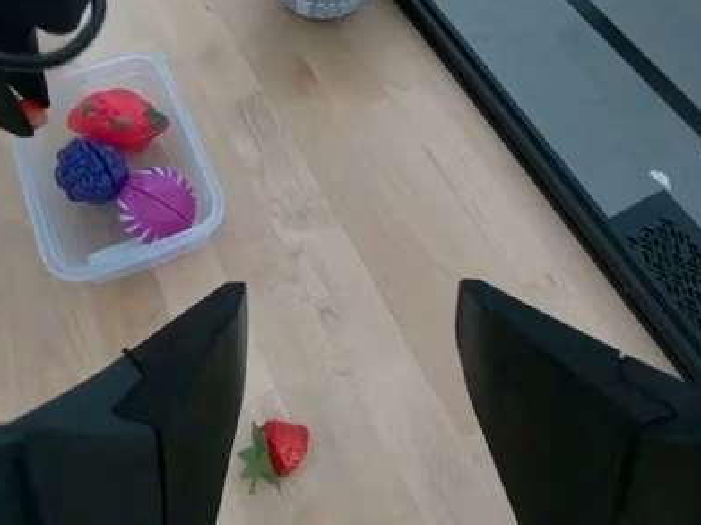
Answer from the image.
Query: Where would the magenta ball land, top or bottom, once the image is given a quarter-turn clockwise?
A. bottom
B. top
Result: B.
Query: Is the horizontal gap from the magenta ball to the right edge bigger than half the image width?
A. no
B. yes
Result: B.
